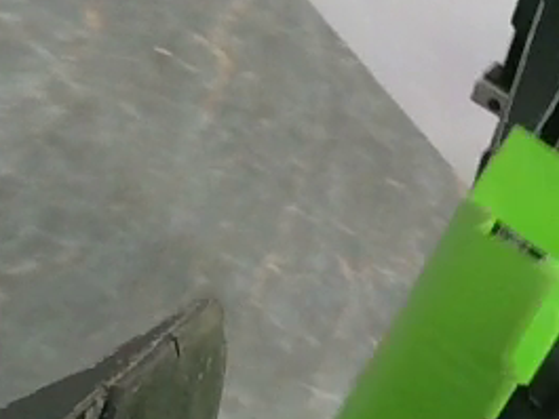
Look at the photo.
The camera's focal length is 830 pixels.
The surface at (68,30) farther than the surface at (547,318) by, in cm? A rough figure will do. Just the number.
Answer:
43
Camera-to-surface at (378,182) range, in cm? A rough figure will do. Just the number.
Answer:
73
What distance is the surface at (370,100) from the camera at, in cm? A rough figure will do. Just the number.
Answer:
80
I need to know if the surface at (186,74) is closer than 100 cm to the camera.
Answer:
yes
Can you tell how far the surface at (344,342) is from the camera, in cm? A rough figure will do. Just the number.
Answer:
60
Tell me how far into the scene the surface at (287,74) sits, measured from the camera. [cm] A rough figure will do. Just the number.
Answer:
73
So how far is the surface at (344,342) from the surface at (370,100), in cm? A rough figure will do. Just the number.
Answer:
29
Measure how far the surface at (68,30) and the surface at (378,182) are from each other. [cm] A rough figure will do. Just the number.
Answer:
29
